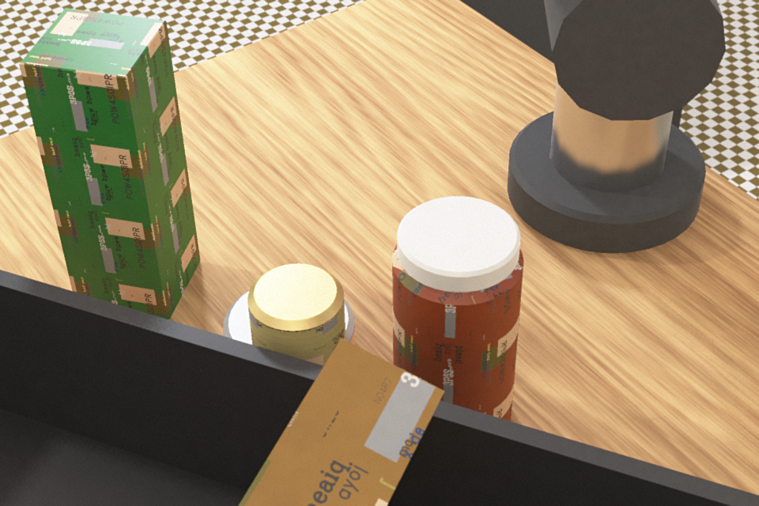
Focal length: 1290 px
Identify whichever of the spot at (227, 453) and the spot at (656, 223) lies farther from the camera. Answer in a sentence.
Answer: The spot at (656, 223) is more distant.
Need the farther of the spot at (651, 366) and the spot at (270, 278) from the camera. Answer in a sentence.
Answer: The spot at (651, 366) sits farther back.
Please determine how far apart the jar at (459, 301) and the box at (115, 157) are. Tell me briefly.
Answer: About 24.1 centimeters apart.
How far apart, point to point, are the spot at (58, 390) and the spot at (227, 453)? Tell me briefly.
Answer: About 11.4 centimeters.
The jar at (459, 301) is less than 34 centimeters from camera, true? (yes/no)
Answer: No.
Quick one: depth of the box at (115, 157)? Answer in a sentence.
Answer: The camera is 79.1 centimeters from the box at (115, 157).
distance from the spot at (126, 326) to the spot at (270, 278)? Tell me briefly.
Answer: About 8.4 centimeters apart.
